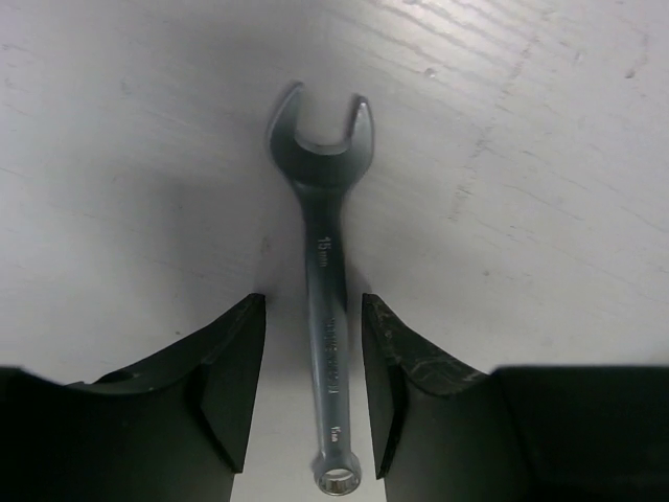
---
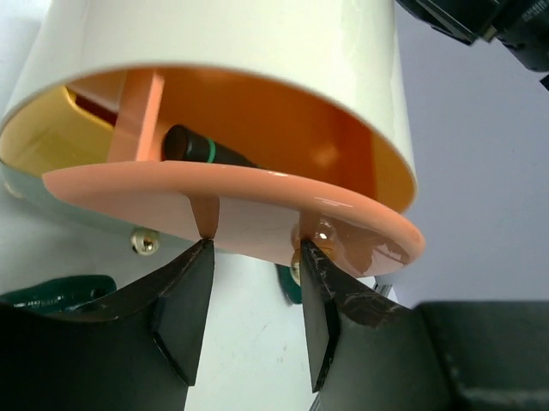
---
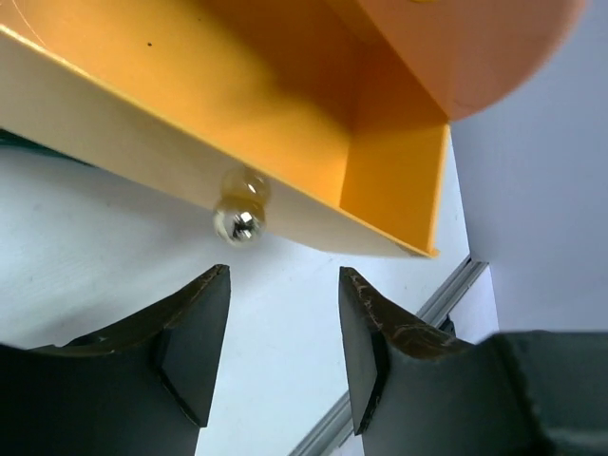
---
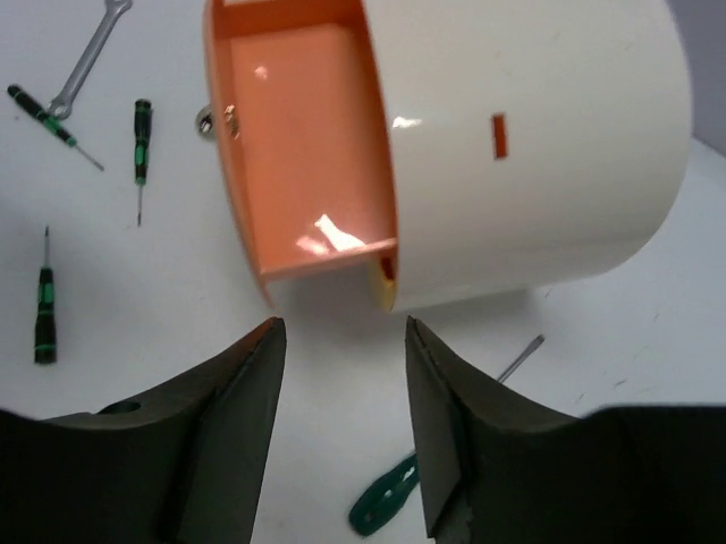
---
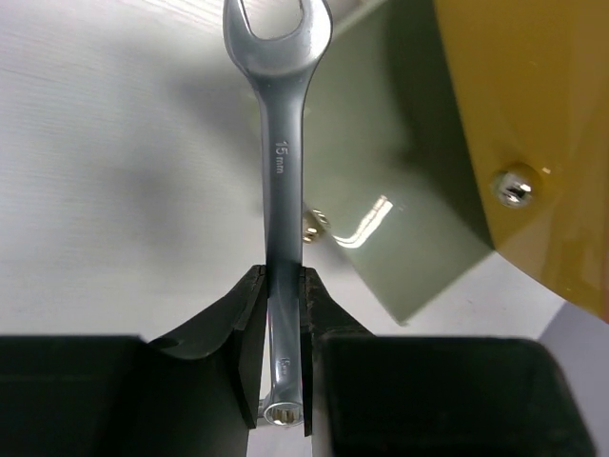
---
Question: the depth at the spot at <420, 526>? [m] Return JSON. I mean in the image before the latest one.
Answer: {"result_m": 0.386}

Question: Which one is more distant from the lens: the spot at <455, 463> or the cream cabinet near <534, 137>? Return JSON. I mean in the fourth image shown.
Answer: {"result": "cream cabinet near <534, 137>"}

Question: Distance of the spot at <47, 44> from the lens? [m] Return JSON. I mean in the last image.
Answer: {"result_m": 0.200}

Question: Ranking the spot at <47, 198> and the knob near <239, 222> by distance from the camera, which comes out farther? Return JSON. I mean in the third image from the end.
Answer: {"result": "spot at <47, 198>"}

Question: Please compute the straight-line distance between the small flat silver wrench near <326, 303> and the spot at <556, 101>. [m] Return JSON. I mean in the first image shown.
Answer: {"result_m": 0.095}

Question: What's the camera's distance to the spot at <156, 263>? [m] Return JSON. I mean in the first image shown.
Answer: {"result_m": 0.140}

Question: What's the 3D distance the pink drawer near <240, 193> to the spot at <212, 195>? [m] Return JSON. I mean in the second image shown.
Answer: {"result_m": 0.010}

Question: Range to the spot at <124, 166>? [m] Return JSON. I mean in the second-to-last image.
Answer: {"result_m": 0.485}

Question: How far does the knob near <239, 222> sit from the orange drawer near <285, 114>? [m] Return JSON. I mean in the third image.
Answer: {"result_m": 0.117}

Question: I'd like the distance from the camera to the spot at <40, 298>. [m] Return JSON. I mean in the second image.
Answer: {"result_m": 0.233}

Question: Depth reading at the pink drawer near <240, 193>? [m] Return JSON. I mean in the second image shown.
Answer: {"result_m": 0.104}

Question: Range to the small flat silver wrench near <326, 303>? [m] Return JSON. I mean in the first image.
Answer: {"result_m": 0.146}

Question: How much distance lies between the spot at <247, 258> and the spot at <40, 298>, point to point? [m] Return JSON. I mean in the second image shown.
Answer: {"result_m": 0.239}

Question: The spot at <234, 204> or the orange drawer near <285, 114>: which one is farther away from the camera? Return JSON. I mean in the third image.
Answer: {"result": "orange drawer near <285, 114>"}

